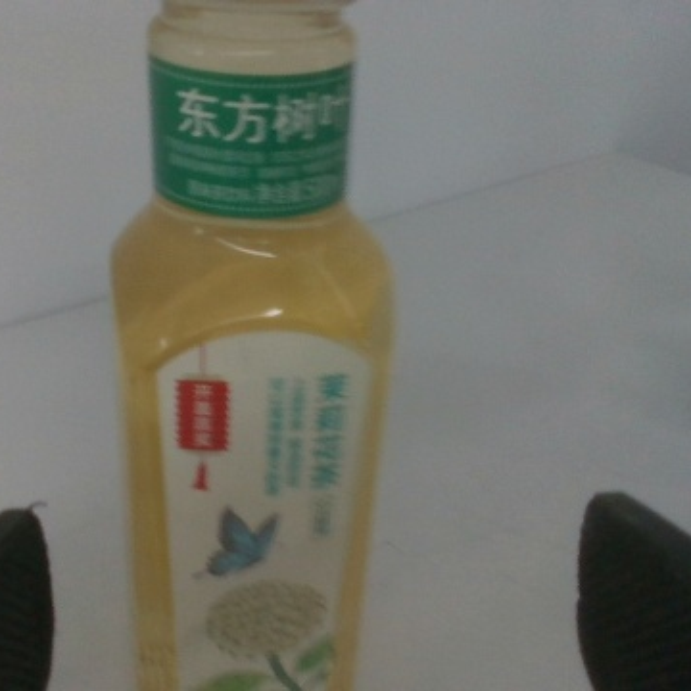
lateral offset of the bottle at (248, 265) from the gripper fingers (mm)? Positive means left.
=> +11
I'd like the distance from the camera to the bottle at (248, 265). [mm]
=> 161
